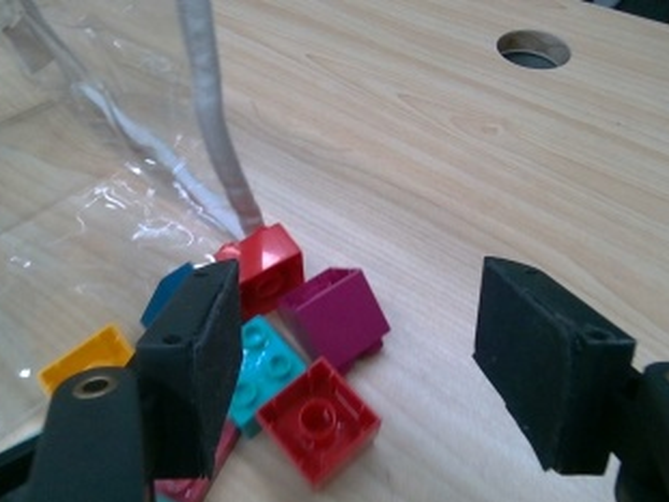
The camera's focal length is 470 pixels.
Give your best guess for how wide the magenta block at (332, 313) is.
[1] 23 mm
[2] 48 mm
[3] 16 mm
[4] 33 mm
4

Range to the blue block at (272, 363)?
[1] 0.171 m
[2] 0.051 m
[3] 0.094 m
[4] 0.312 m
1

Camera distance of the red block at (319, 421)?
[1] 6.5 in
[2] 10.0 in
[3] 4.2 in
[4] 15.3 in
1

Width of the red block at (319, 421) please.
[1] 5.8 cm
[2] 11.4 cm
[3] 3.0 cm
3

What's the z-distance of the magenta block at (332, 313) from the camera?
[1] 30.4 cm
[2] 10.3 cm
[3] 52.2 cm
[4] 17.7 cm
4

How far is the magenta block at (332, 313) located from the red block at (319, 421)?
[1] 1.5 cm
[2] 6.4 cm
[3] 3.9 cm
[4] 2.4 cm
3

